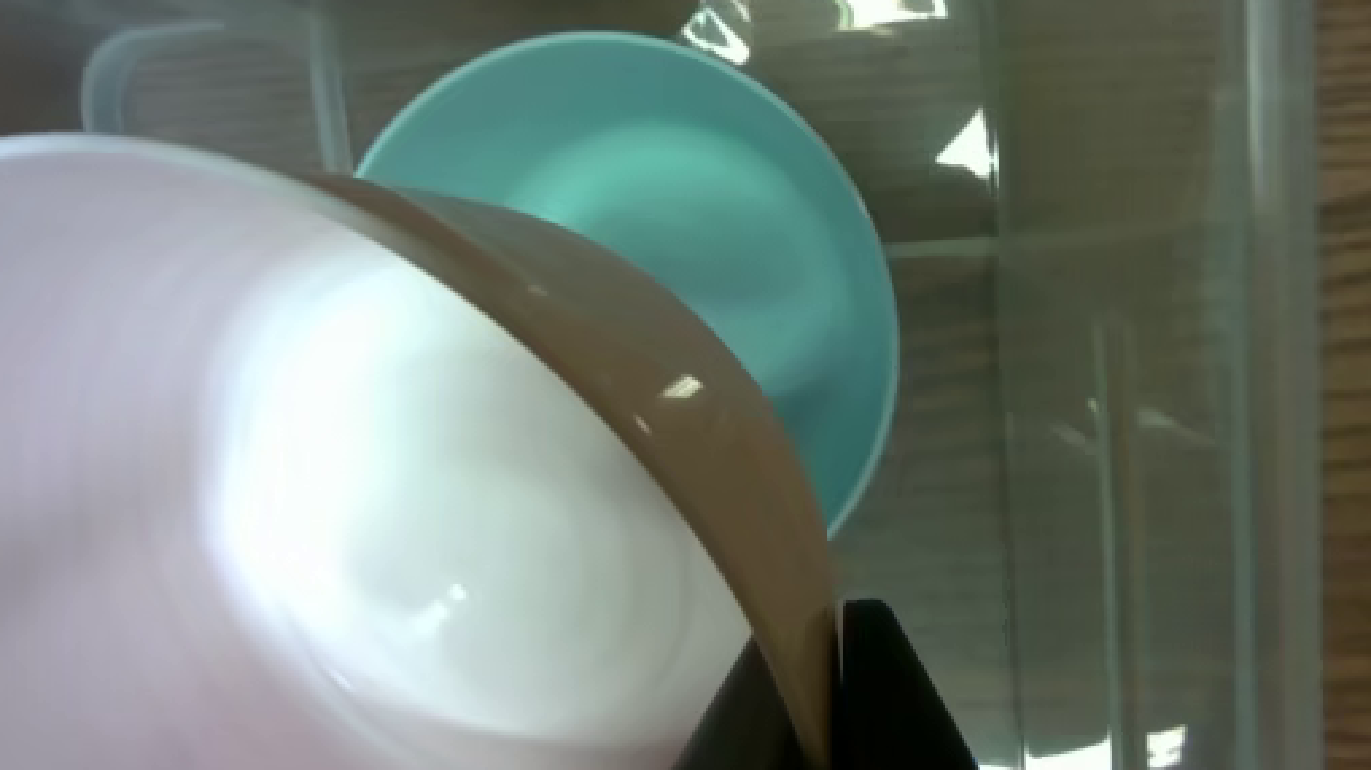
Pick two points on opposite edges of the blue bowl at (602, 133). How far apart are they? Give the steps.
Physical size ~ 10.3 cm
Edges: (472, 63), (895, 384)
Apparent size = sqrt((895 - 472)**2 + (384 - 63)**2) = 531 px
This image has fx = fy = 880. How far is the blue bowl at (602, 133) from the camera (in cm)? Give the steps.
Distance from the camera = focal length * physical size / apparent size = 880 * 10.3 / 531 = 17.1 cm
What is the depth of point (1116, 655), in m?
0.228
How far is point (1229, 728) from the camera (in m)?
0.226
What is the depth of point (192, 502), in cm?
12.1
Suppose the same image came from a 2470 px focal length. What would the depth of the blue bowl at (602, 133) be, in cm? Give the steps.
Distance from the camera = focal length * physical size / apparent size = 2470 * 10.3 / 531 = 47.9 cm
